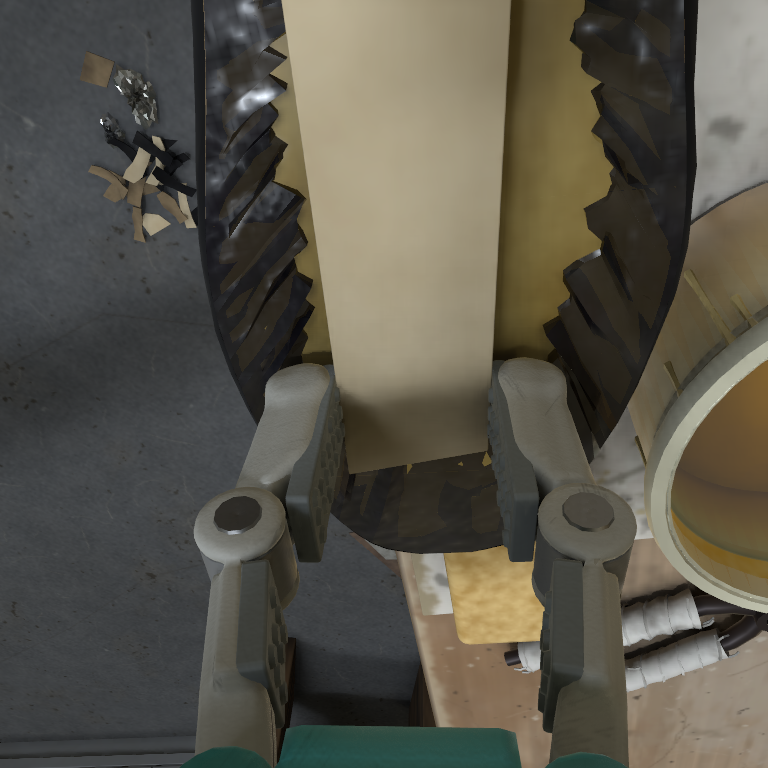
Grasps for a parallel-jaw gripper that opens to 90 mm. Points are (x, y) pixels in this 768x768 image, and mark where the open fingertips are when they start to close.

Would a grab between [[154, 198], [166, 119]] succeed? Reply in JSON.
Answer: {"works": true}

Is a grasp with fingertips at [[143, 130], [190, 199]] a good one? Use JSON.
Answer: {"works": false, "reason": "slips"}

